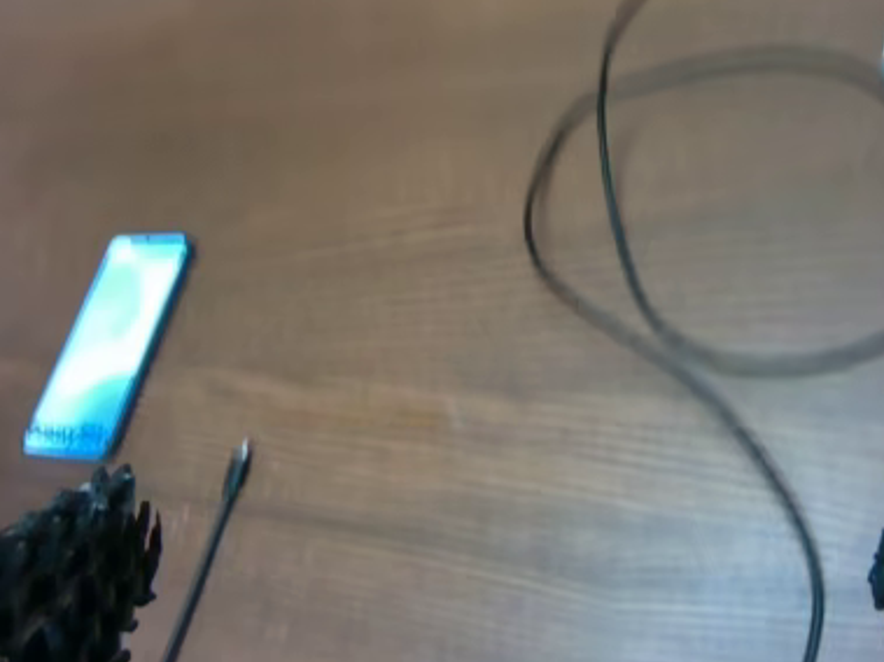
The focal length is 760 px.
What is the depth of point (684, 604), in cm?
33.9
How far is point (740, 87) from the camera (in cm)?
47.4
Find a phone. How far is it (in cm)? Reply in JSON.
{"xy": [92, 385], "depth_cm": 49.7}
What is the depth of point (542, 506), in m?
0.38
